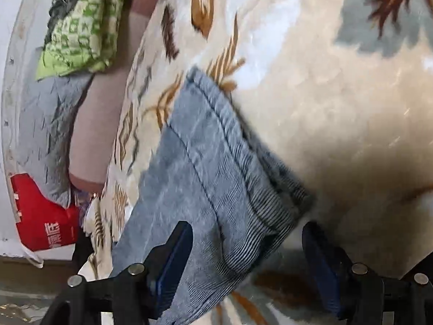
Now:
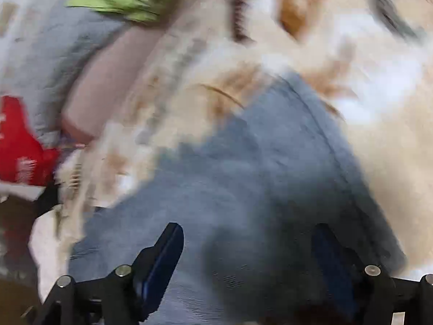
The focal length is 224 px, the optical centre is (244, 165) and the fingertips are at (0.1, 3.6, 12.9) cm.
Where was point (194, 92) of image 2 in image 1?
[146, 116]
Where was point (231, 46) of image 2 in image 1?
[167, 63]
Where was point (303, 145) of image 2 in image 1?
[210, 127]
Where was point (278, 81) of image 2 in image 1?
[185, 80]
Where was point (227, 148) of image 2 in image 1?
[171, 153]
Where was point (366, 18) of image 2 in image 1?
out of view
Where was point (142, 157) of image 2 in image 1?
[131, 185]
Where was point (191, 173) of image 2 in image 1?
[158, 184]
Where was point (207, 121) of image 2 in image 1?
[157, 136]
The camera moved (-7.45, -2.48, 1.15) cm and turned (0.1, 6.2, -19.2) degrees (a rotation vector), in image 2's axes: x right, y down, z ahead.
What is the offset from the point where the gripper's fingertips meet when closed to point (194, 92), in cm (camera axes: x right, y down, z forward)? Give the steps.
In image 1: (146, 116)
Lens distortion: too large to triangulate
Estimated depth ≈ 24.7 cm
Right of the camera ≈ -5.9 cm
Down from the camera ≈ -8.5 cm
From the fingertips = (right, down, depth) − fingertips = (-5.9, -8.5, 24.7) − (0.1, 3.6, 12.9) = (-6.0, -12.1, 11.8) cm
Between the fingers? no
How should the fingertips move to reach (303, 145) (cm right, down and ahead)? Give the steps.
In image 1: (210, 127)
Lens distortion: small
Corrected for the turn = (210, 127) rotated by (-0.1, -6.2, 19.2) degrees = (200, 113)
Parallax in x = 200 − 303 = -103 px
Pixels from centre = 200 − 244 = -44 px
Depth = (focal length × move right − pixels from centre × move ahead) / parallax = (224 × (-7.45) − (-44) × 1.15) / (-103) = (-1668.8 − (-50.6)) / (-103) = -1618.2 / (-103) = 15.7 cm
Right of the camera = (x − centre x) × depth / focal length = (303 − 244) × 15.7 / 224 = 4.1 cm
Down from the camera = (y − centre y) × depth / focal length = (145 − 165) × 15.7 / 224 = -1.4 cm
From the fingertips = (right, down, depth) − fingertips = (4.1, -1.4, 15.7) − (0.1, 3.6, 12.9) = (4.0, -5.0, 2.8) cm
Between the fingers? no
